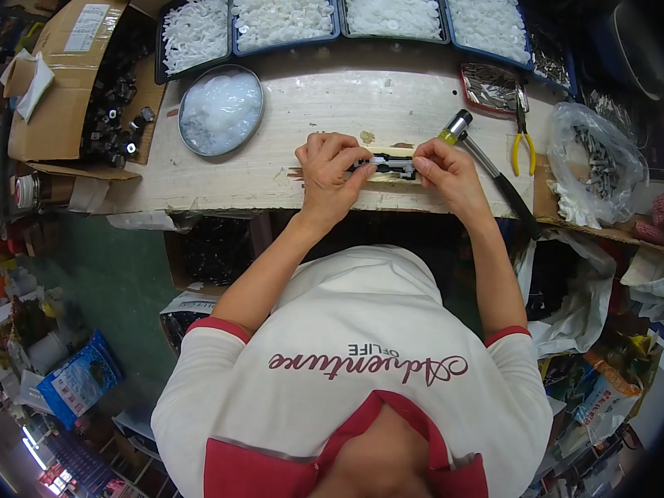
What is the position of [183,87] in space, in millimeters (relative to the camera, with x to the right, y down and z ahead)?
(-248, -273, 313)

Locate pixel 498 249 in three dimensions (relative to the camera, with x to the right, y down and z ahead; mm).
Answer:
(197, 3, 255)

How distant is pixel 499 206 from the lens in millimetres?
320

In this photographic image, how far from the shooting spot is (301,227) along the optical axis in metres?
0.296

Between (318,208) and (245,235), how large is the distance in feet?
1.943

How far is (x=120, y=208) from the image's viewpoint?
371 millimetres

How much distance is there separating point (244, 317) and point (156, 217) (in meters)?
0.246

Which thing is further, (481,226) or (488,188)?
(488,188)

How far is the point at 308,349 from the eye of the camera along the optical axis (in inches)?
8.26

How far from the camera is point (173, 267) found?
865mm

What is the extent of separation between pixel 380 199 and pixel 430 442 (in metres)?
0.287

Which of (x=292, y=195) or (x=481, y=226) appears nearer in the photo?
(x=481, y=226)

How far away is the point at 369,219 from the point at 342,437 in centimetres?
47.2

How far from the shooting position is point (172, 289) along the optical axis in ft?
3.696

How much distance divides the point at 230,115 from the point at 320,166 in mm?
163

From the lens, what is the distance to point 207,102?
0.293 metres

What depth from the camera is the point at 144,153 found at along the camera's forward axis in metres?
0.340

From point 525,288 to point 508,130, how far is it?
1.086ft

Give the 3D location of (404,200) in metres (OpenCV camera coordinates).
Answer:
(0.099, -0.065, 0.333)

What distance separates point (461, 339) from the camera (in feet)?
0.772
